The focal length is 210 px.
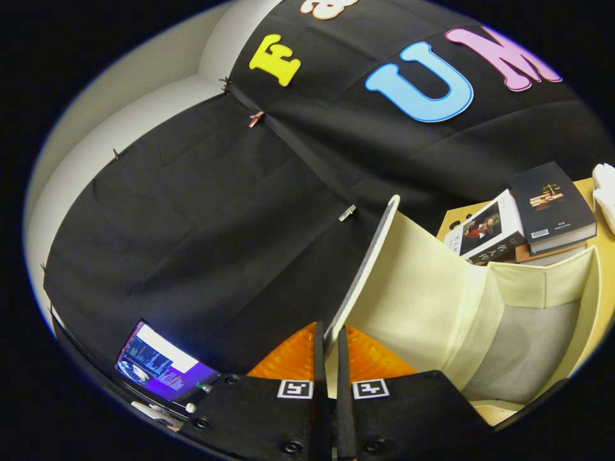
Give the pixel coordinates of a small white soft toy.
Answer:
[613,199]

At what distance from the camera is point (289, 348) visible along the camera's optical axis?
10.4cm

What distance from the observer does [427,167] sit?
0.624 metres

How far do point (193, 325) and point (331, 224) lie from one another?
2.523ft

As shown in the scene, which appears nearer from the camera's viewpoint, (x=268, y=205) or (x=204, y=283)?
(x=204, y=283)

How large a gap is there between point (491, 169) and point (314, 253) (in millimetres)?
768

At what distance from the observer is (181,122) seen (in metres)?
0.778

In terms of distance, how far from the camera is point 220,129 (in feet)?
2.728

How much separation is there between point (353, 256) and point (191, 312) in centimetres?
73.7

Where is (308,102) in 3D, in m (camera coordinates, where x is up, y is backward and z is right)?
(0.602, -0.708, -0.015)

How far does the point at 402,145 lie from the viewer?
0.628m

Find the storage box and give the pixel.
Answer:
(584,307)

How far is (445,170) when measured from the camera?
584 millimetres

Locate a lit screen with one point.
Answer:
[157,365]

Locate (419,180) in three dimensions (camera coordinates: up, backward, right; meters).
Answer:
(0.218, -0.683, 0.412)

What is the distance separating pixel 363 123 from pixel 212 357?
121.5cm

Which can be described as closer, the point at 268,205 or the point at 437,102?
the point at 437,102

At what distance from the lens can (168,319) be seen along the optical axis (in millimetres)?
648

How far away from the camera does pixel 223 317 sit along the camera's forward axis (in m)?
0.720
